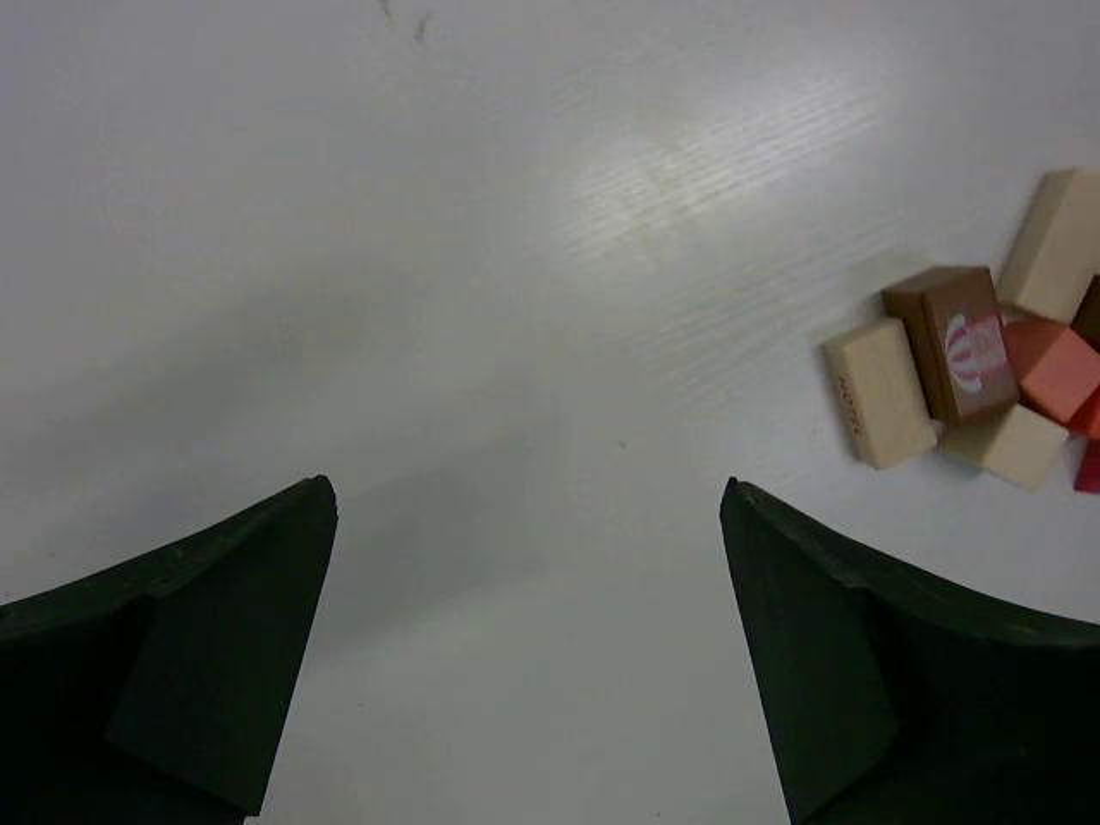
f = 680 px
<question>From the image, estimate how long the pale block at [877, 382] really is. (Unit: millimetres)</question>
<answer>61 mm</answer>
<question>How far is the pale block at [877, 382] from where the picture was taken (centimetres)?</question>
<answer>28.1 cm</answer>
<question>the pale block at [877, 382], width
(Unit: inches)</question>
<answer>1.2 in</answer>
